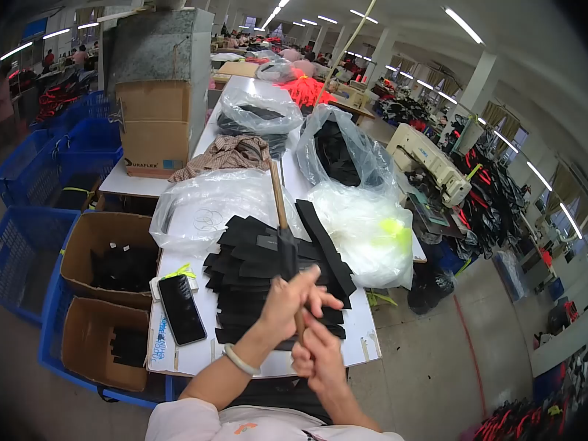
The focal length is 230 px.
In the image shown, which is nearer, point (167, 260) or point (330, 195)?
point (167, 260)

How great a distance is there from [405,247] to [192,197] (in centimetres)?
71.2

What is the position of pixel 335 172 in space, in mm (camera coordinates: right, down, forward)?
(155, -178, 816)

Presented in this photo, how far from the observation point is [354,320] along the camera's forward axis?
579mm

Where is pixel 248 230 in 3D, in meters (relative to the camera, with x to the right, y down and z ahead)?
(-0.115, 0.025, 0.559)

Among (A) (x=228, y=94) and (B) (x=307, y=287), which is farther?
(A) (x=228, y=94)

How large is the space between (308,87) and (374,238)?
1.966 metres

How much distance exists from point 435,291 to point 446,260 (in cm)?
32.2

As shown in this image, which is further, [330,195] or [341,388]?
[330,195]

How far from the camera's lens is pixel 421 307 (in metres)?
1.453

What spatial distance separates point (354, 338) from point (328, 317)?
3.92 inches

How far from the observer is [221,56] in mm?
2638

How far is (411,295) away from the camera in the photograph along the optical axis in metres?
1.504

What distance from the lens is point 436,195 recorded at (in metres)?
0.978

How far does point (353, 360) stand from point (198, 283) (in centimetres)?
44.9

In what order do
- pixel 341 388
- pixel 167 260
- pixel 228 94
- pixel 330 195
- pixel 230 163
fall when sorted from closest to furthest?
pixel 341 388 < pixel 167 260 < pixel 330 195 < pixel 230 163 < pixel 228 94

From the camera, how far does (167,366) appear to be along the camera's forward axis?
35.1 centimetres

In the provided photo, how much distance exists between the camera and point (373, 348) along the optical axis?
53.0 cm

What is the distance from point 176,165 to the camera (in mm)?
787

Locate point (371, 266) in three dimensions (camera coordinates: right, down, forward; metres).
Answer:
(0.219, 0.130, 0.603)

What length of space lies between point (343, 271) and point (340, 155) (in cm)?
58.7

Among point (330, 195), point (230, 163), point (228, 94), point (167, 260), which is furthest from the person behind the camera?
point (228, 94)

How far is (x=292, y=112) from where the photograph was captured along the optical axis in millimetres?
1112
